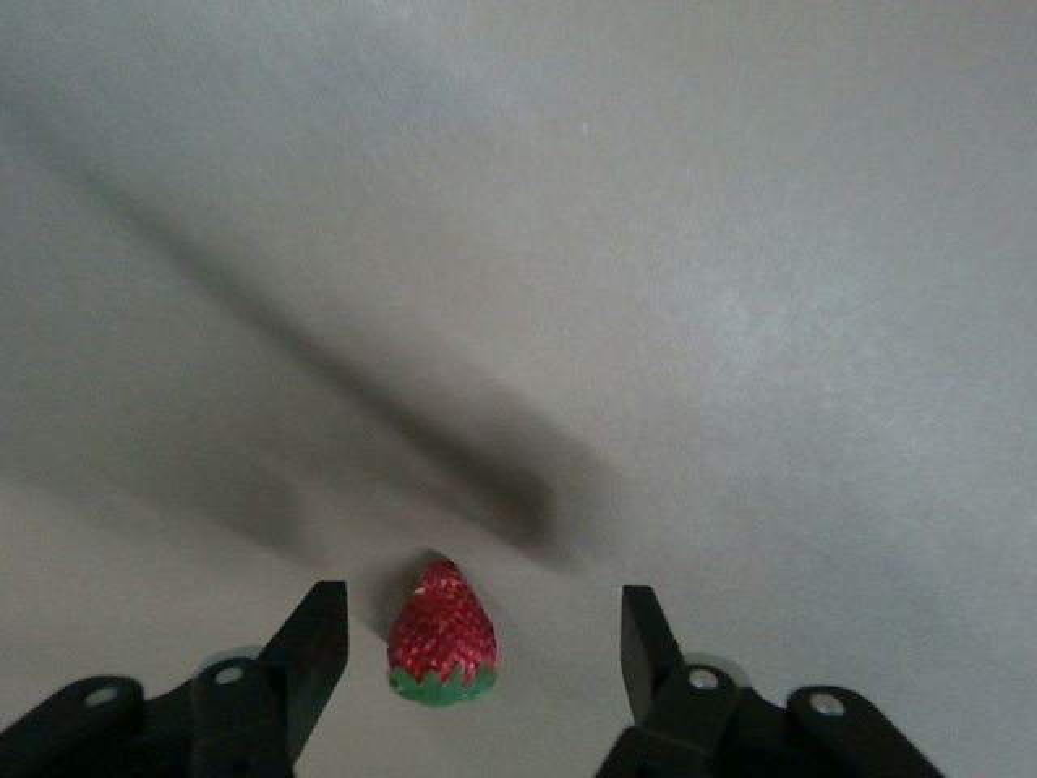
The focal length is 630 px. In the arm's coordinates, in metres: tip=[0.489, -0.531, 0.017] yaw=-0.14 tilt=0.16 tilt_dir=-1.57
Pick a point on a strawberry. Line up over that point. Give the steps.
Strawberry: at (441, 641)
Going straight down, the gripper lands at: (485, 615)
Gap right in the image ≈ -0.011 m
Gap up in the image ≈ -0.002 m
Image right, in the arm's axes = (cos(yaw), sin(yaw)) = (cos(-0.14), sin(-0.14)) = (0.990, -0.140)
Image up, in the arm's axes = (-sin(yaw), cos(yaw)) = (0.140, 0.990)
Move = gap right × image right + gap up × image up = -0.011 × (0.990, -0.140) + (-0.002) × (0.140, 0.990) = (-0.011, 0.000) m
Goal = tip + move = (0.489, -0.531) + (-0.011, 0.000) = (0.478, -0.531) m
Length of the move = √((-0.011)² + 0.000²) = 0.011 m
Lined up already (within 0.02 m)? 0.011 < 0.02, so yes
